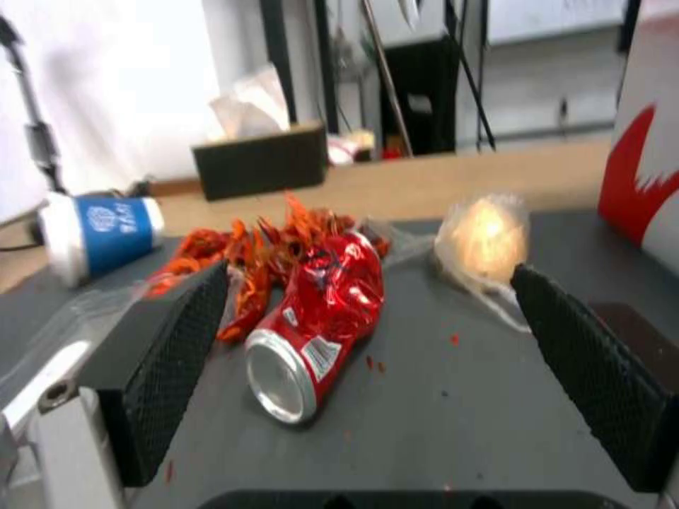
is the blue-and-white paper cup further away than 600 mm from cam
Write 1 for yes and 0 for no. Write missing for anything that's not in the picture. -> 0
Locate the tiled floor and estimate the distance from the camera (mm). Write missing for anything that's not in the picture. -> missing
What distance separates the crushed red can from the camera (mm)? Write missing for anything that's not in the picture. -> Approx. 227 mm
